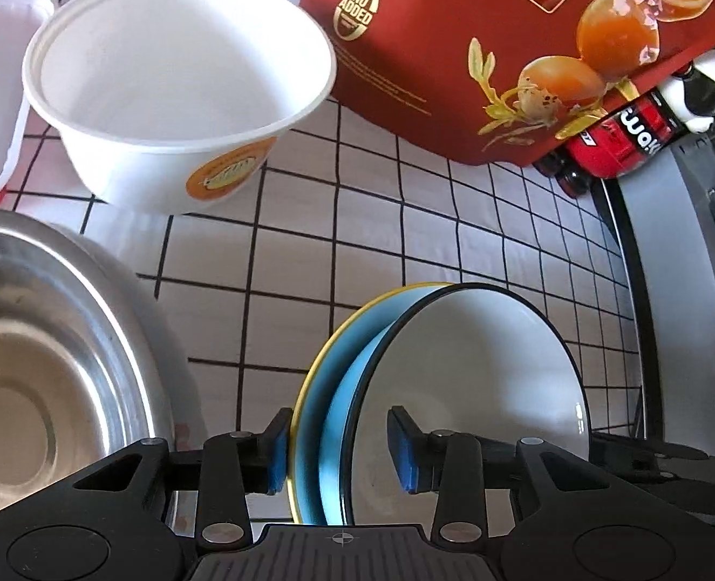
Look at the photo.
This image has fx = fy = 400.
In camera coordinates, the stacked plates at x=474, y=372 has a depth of 7 in.
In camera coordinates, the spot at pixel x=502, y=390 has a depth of 7 in.
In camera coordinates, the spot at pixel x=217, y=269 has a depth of 8 in.
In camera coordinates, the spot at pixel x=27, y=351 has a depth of 5 in.
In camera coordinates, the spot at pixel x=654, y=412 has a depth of 12 in.
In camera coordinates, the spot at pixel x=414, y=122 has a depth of 11 in.
